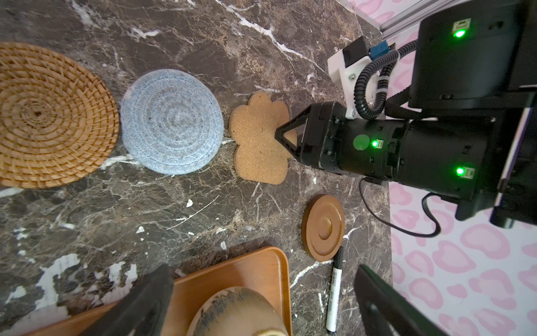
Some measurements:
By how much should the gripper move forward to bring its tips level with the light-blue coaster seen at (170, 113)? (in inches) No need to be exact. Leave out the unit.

6

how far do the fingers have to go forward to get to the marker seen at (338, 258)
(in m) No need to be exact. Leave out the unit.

0.19

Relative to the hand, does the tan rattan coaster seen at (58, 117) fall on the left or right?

left

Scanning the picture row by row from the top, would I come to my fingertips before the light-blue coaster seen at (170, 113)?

no

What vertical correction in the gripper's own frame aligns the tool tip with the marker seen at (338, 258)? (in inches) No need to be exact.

down by 9

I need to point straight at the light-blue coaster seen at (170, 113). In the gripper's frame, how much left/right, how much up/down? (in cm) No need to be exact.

left by 10; up by 5

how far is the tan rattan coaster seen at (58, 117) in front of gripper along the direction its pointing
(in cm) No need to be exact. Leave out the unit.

10

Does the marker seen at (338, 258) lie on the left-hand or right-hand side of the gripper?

right

